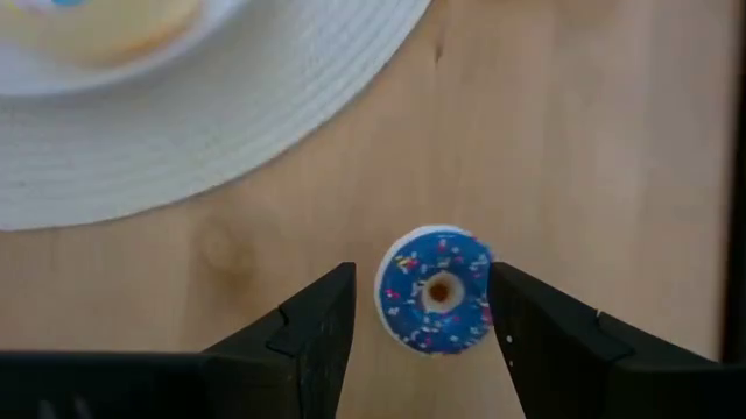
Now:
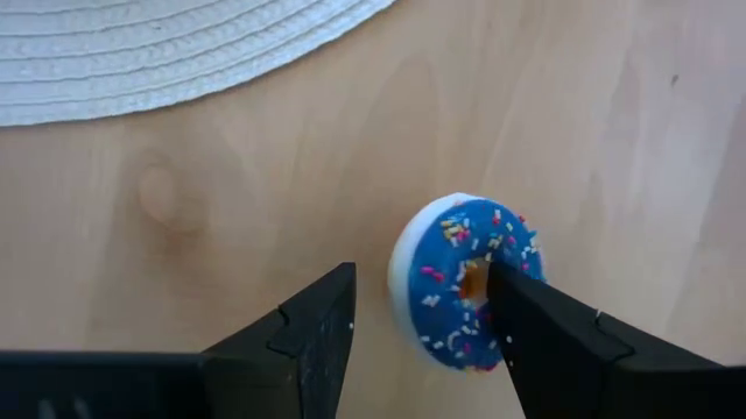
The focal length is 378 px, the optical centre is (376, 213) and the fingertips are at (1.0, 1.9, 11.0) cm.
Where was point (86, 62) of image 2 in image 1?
[163, 166]
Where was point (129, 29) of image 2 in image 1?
[189, 139]
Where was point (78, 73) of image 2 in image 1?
[158, 175]
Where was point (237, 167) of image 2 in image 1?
[273, 221]
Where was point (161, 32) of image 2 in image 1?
[209, 136]
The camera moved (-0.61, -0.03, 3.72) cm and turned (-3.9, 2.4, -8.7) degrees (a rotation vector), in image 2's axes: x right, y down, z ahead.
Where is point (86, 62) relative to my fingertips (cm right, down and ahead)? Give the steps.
In image 1: (163, 166)
Lens distortion: small
With the camera's turn undone = (163, 166) rotated by (3.9, -2.4, 8.7) degrees = (151, 104)
Parallax in x = 151 - 86 = 65 px
Pixels from centre = 151 - 376 = -225 px
Depth = (focal length · move right - pixels from centre · move ahead) / parallax = (378 · (-0.61) - (-225) · 3.72) / 65 = (-230.58 - (-837)) / 65 = 606.42 / 65 = 9.3 cm
Right of the camera = (x - centre x) · depth / focal length = (86 - 376) · 9.3 / 378 = -7.1 cm
Down from the camera = (y - centre y) · depth / focal length = (62 - 213) · 9.3 / 378 = -3.7 cm
Offset = (right, down, depth) - fingertips = (-7.1, -3.7, 9.3) - (1.0, 1.9, 11.0) = (-8.1, -5.6, -1.7) cm
Would the fingertips close on that exact spot? no
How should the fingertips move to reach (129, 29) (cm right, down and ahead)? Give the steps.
In image 1: (189, 139)
Lens distortion: small
With the camera's turn undone = (189, 139) rotated by (3.9, -2.4, 8.7) degrees = (181, 80)
Parallax in x = 181 - 129 = 52 px
Pixels from centre = 181 - 376 = -195 px
Depth = (focal length · move right - pixels from centre · move ahead) / parallax = (378 · (-0.61) - (-195) · 3.72) / 52 = (-230.58 - (-725.4)) / 52 = 494.82 / 52 = 9.5 cm
Right of the camera = (x - centre x) · depth / focal length = (129 - 376) · 9.5 / 378 = -6.2 cm
Down from the camera = (y - centre y) · depth / focal length = (29 - 213) · 9.5 / 378 = -4.6 cm
Offset = (right, down, depth) - fingertips = (-6.2, -4.6, 9.5) - (1.0, 1.9, 11.0) = (-7.2, -6.5, -1.5) cm
Would the fingertips close on that exact spot? no
